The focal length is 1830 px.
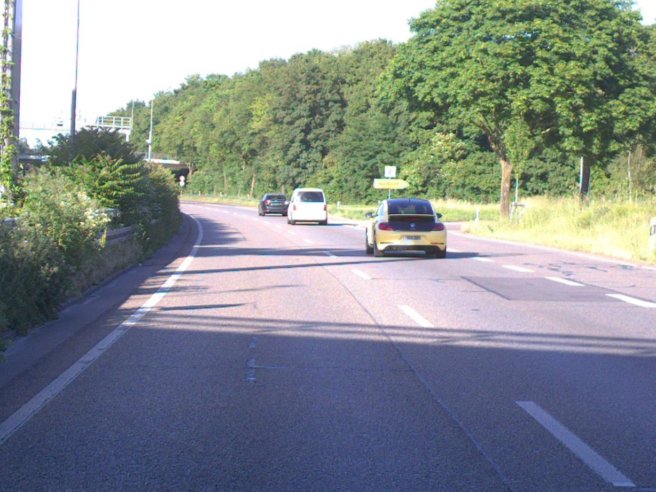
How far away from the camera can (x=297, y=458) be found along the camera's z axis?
10527 millimetres

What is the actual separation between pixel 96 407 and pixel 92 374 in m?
2.30

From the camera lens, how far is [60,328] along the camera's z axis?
19.6m

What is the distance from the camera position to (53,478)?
9554 mm

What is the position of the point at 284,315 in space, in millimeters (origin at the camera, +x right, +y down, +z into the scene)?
(-520, 841, 22211)

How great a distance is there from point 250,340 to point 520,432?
7.13 meters

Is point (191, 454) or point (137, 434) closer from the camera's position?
point (191, 454)

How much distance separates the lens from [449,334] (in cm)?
1976

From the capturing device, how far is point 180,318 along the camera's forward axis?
71.1 ft

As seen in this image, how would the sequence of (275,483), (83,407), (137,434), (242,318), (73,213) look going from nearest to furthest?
(275,483)
(137,434)
(83,407)
(242,318)
(73,213)

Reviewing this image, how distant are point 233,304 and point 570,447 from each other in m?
13.6

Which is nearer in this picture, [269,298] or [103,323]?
[103,323]

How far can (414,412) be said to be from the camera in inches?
499

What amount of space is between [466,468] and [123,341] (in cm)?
847

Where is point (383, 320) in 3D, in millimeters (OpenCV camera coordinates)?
(649, 871, 21523)

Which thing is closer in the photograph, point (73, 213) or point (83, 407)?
point (83, 407)

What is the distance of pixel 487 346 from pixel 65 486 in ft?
30.9

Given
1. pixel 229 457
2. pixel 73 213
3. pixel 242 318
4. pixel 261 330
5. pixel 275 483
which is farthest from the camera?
pixel 73 213

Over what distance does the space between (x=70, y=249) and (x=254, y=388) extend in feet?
26.4

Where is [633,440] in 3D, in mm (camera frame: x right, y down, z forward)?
(1898, 1201, 11411)

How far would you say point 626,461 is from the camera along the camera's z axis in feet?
34.5

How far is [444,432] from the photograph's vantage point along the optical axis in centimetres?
1163

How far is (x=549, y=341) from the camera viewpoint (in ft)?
62.8
